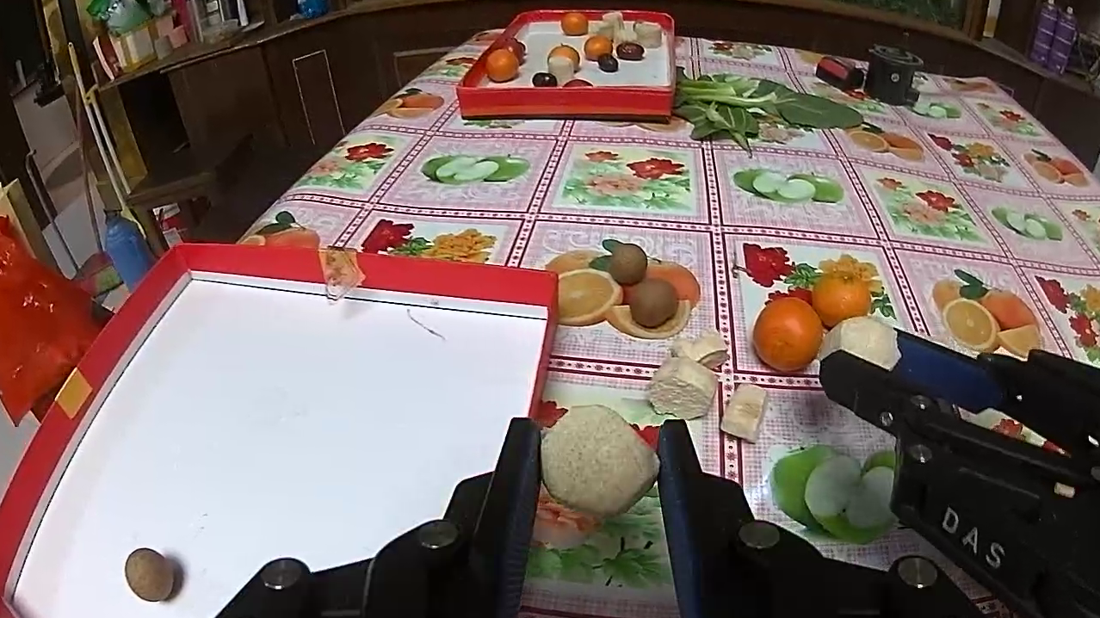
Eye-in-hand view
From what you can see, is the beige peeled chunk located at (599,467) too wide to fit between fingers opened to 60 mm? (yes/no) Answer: no
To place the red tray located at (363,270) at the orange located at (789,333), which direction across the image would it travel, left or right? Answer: right
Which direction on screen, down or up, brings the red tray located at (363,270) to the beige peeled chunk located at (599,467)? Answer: down
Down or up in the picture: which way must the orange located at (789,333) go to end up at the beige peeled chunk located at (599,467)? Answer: down
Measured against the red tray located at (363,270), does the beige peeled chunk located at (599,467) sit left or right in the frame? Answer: right
